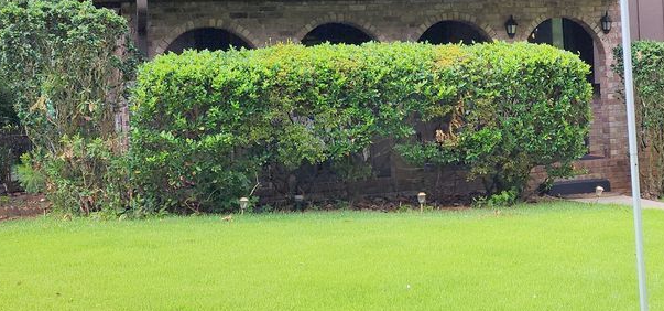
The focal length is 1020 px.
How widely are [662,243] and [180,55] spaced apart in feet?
20.4

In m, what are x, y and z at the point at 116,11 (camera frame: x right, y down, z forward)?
(-2.66, -1.83, 13.60)

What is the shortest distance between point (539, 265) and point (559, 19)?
8317mm

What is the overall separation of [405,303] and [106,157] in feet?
21.2

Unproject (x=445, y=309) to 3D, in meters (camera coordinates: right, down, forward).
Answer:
(0.77, 1.04, 6.96)

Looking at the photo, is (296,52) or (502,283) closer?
(502,283)

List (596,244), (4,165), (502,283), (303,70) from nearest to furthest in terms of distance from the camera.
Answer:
1. (502,283)
2. (596,244)
3. (303,70)
4. (4,165)

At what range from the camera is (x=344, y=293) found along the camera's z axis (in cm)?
757

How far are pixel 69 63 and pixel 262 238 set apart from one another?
3959mm

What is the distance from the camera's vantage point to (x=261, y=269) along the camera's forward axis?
28.3ft

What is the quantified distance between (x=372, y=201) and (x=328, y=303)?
258 inches

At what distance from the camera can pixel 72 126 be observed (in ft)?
42.8

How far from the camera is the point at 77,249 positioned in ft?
33.0

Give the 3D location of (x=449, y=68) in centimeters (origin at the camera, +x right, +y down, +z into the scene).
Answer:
(144, -106, 1245)

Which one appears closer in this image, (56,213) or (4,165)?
(56,213)

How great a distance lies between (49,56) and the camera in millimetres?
12790

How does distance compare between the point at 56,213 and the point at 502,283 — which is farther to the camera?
the point at 56,213

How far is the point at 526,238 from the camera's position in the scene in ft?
32.3

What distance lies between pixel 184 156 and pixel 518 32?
227 inches

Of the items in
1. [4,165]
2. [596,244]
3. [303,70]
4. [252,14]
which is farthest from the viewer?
[4,165]

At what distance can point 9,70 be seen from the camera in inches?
511

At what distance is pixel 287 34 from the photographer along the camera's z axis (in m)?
14.8

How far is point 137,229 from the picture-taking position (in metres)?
11.3
